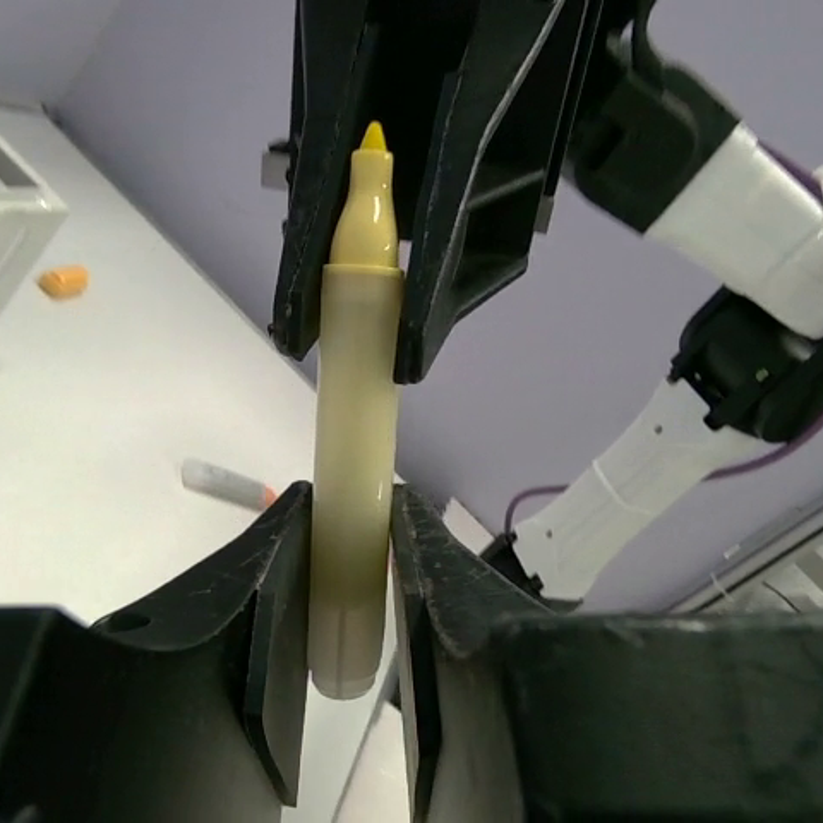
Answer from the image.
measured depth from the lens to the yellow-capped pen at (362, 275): 109 millimetres.
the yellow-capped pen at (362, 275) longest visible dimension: 107 millimetres.
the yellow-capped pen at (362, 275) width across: 14 millimetres.
